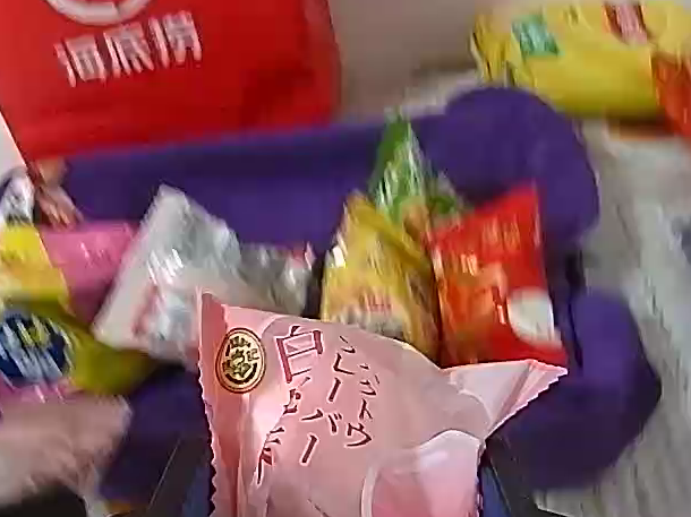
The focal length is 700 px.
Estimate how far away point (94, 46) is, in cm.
39.4
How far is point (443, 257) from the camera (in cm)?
27.1
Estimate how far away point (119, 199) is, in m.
0.400
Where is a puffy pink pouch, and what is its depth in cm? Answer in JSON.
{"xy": [344, 439], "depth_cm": 11.2}
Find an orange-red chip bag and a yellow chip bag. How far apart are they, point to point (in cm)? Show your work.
Orange-red chip bag: pixel (496, 307), depth ≈ 23.8 cm
Yellow chip bag: pixel (585, 57), depth ≈ 39.3 cm
Offset in the image plane ≈ 17.1 cm
Depth offset = 39.3 − 23.8 = 15.5 cm
Distance = √(offset in the image plane² + depth offset²) = √(17.1² + 15.5²) = 23.1 cm
